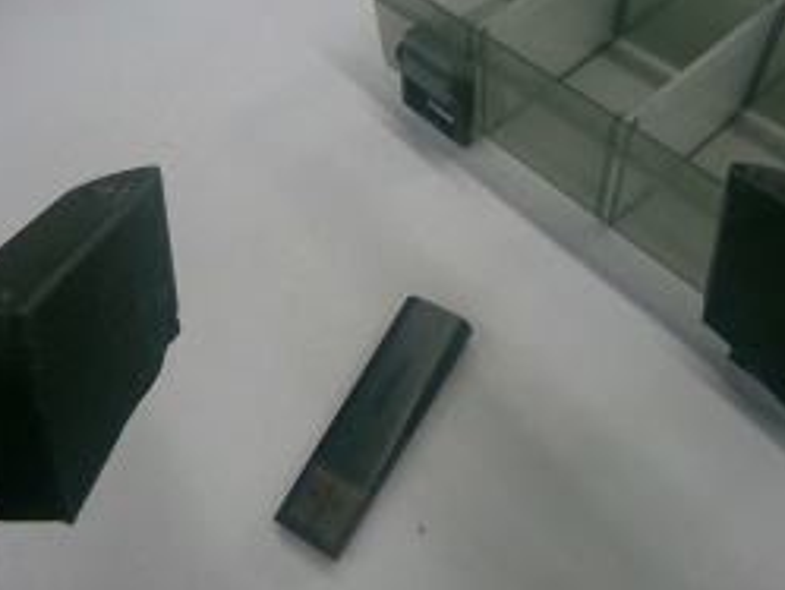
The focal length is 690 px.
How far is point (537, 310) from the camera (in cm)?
17.4
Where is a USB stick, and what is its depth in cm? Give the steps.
Position in the image: (376, 421)
Edge pixels: (303, 542), (443, 309)
Apparent size = √((443 - 303)² + (542 - 309)²) = 272 px
Physical size ≈ 5.9 cm
Depth = focal length × physical size / apparent size = 690 × 5.9 / 272 = 15.0 cm
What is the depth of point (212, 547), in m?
0.148
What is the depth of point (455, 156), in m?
0.208
